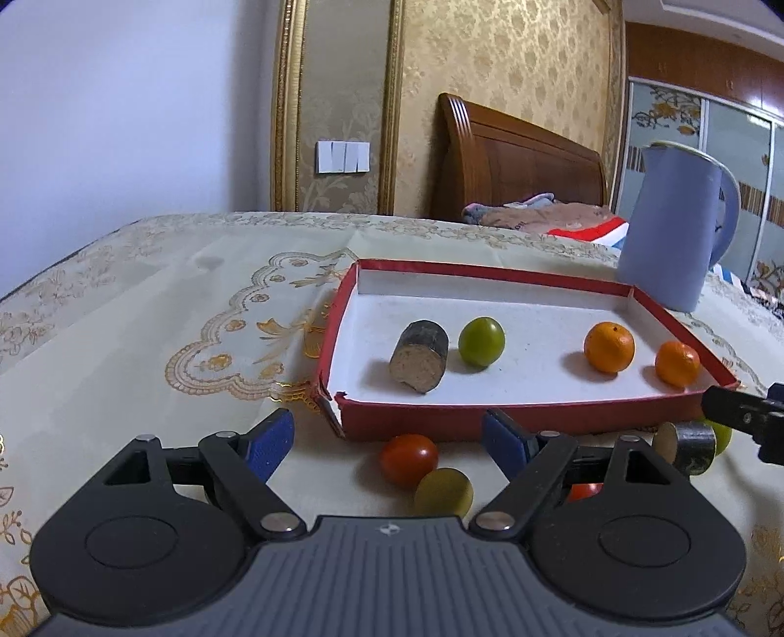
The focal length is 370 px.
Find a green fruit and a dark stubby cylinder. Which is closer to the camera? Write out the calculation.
Green fruit: pixel (480, 346), depth ≈ 24.5 cm
Dark stubby cylinder: pixel (417, 363), depth ≈ 21.9 cm
Comparison: 21.9 < 24.5
Closer to the camera: dark stubby cylinder
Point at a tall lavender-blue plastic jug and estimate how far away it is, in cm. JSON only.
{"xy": [673, 242], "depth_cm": 37.9}
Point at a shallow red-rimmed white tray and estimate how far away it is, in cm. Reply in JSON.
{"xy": [543, 379], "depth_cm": 24.7}
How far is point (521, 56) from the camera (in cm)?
131.4
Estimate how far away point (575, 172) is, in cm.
184.4
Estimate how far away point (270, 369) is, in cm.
23.7
